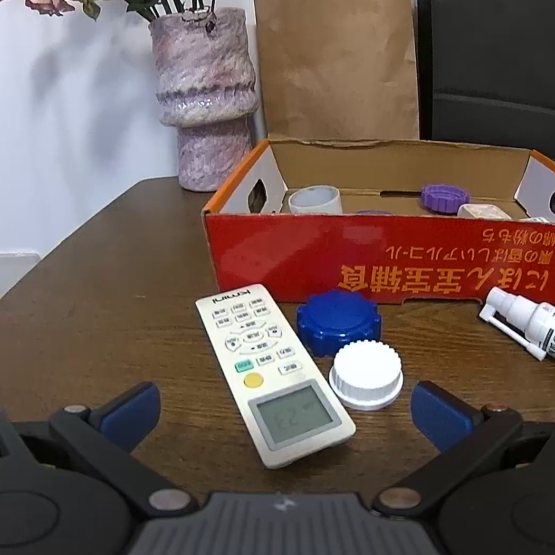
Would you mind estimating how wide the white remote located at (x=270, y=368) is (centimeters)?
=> 5 centimeters
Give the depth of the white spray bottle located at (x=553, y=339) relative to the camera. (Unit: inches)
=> 8 inches
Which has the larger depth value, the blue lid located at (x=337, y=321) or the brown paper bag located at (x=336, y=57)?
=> the brown paper bag
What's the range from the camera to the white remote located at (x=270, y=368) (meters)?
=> 0.21 meters
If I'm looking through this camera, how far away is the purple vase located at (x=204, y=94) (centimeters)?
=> 43 centimeters
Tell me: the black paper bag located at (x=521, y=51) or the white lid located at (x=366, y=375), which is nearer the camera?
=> the white lid
